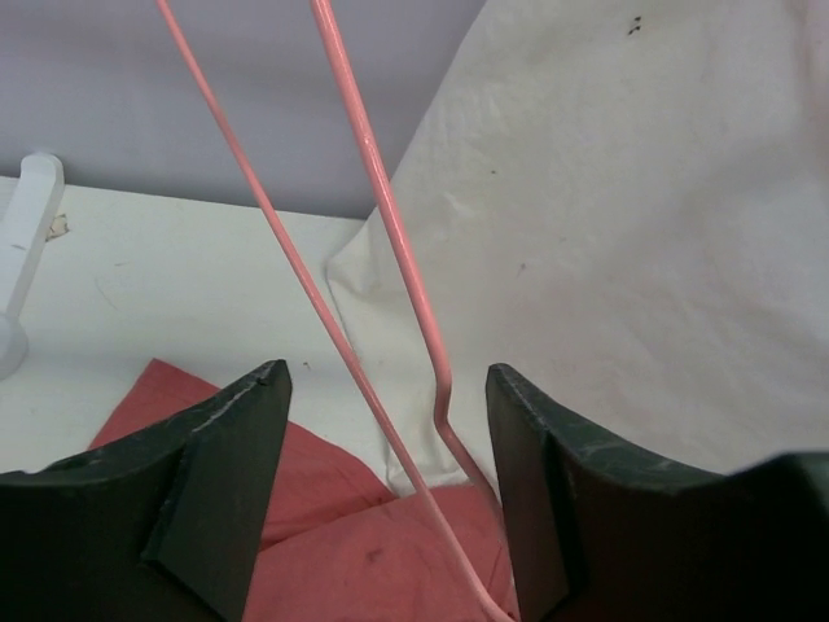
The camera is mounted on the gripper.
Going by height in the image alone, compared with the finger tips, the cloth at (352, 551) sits lower.
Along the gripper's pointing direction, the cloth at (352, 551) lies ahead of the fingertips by 0.02m.
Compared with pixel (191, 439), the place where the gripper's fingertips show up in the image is higher.
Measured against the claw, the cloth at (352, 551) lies left.
